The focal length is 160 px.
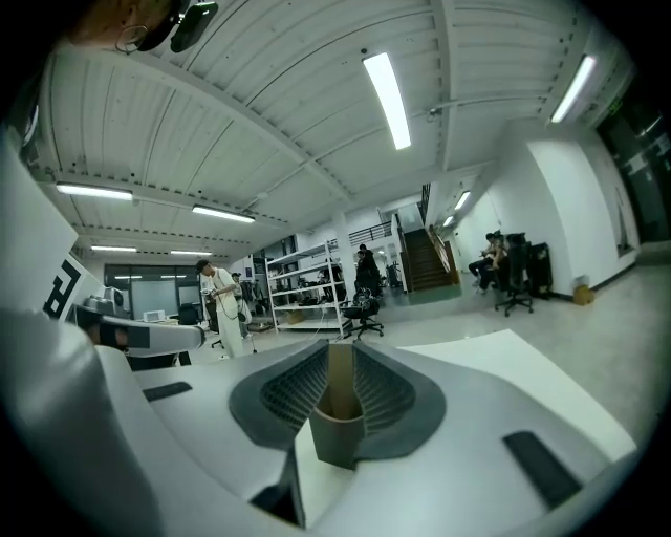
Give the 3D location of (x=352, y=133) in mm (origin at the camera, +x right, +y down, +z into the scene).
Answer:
(211, -1743, 1709)

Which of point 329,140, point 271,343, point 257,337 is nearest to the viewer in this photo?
point 329,140

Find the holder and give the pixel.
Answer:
(337, 430)

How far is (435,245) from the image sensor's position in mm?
3803

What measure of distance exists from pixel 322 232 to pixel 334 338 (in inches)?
109.16

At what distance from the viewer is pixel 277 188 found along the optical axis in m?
2.582

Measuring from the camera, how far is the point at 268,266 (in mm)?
3761

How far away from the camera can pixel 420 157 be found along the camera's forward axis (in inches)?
88.69

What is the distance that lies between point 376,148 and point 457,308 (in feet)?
10.004

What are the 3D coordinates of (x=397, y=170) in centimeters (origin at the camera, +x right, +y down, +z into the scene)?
(114.9, -181.1, 259.8)

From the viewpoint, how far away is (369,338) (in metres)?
2.367

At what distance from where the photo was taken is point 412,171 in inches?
103.70

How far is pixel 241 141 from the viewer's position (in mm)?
1465

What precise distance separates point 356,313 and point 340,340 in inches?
21.80

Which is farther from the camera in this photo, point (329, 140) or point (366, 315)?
point (366, 315)

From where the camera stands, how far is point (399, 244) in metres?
4.156

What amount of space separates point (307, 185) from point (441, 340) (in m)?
3.213
